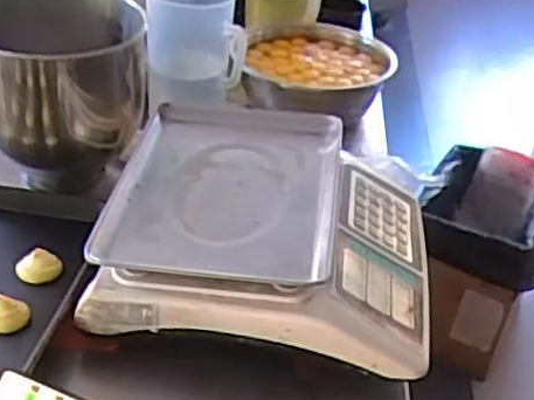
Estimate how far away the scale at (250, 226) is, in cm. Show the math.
Edge pixels: (84, 246), (425, 246)
True size ≈ 38.2 cm
Apparent size = 425 - 84 = 341 px
Focal length ≈ 780 px
Depth = focal length × true size / apparent size = 780 × 38.2 / 341 = 87.4 cm
